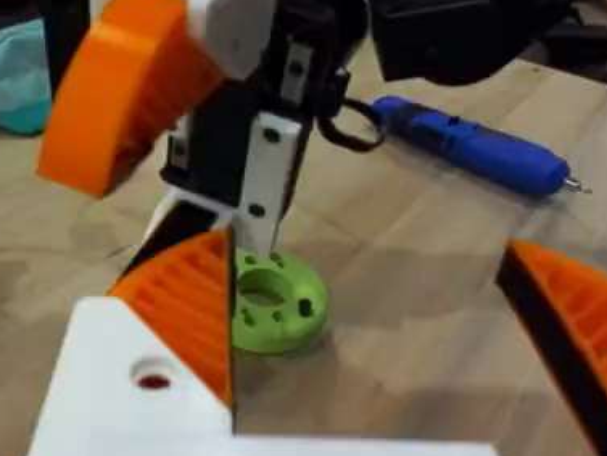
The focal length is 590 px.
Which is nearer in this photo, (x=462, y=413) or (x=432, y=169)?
(x=462, y=413)

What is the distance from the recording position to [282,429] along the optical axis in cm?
29.8

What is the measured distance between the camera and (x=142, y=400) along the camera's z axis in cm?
9.8

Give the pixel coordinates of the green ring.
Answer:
[271,305]

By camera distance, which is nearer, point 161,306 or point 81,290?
point 161,306

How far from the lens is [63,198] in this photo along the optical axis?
16.84 inches

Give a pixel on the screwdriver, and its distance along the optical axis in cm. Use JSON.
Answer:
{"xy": [474, 145], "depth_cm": 52.2}

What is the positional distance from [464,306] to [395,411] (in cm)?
10.6

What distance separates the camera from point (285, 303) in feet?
1.129

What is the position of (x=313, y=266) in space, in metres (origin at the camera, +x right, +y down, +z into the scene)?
(0.006, 0.027, 0.407)

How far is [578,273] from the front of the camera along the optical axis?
0.518 feet

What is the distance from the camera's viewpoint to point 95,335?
111 mm

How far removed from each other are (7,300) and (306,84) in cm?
23.5

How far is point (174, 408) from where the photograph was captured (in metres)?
0.097

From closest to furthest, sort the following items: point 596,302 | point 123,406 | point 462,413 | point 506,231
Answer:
point 123,406
point 596,302
point 462,413
point 506,231

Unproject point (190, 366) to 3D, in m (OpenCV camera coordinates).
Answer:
(-0.022, 0.027, 0.111)

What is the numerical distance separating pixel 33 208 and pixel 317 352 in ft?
0.772

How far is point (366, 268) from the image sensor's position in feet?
1.360

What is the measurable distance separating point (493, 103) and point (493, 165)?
0.196 meters
